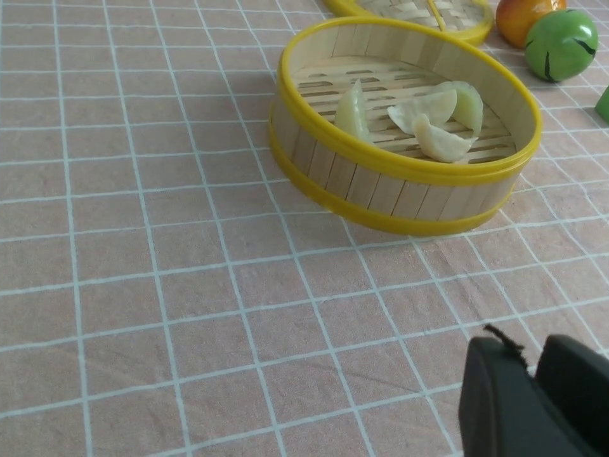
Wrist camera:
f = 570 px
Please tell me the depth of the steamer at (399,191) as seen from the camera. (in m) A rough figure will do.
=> 0.43
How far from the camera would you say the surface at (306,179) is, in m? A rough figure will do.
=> 0.46
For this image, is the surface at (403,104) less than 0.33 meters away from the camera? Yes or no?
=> No
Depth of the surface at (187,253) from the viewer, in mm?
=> 404
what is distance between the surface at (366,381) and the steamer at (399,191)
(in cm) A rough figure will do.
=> 14
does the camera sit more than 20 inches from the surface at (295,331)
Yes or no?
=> No
